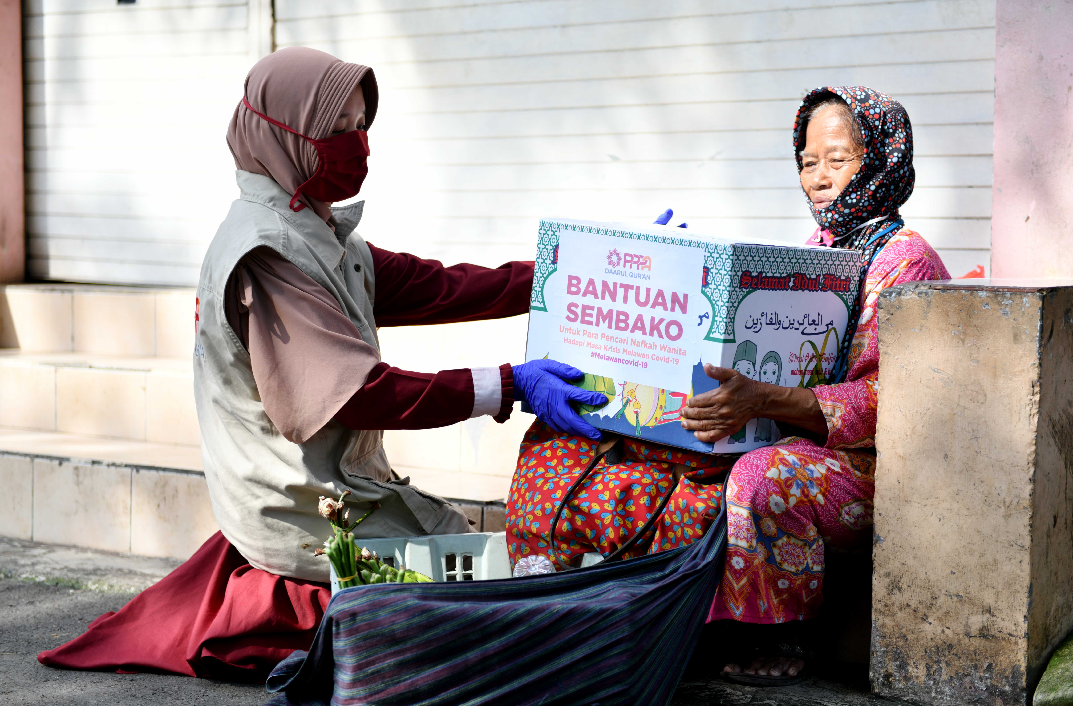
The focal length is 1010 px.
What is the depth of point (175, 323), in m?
5.500
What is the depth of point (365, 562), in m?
2.354
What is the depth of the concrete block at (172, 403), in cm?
482.0
